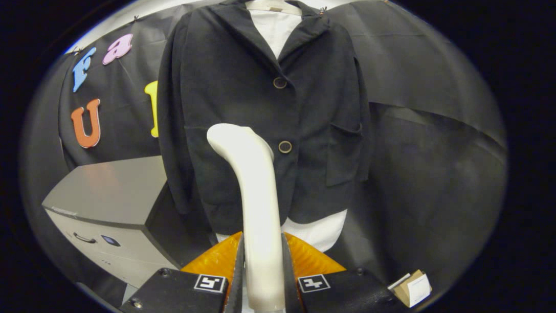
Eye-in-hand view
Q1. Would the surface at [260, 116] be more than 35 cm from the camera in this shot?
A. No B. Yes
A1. A

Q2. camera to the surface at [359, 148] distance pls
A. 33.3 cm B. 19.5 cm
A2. A

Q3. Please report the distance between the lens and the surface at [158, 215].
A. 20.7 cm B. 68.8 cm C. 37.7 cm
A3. A

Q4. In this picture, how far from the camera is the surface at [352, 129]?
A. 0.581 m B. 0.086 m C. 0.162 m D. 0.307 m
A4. D

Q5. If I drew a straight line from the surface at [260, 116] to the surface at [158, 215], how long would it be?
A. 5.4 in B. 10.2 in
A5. B

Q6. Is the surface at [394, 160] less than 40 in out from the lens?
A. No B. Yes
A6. B

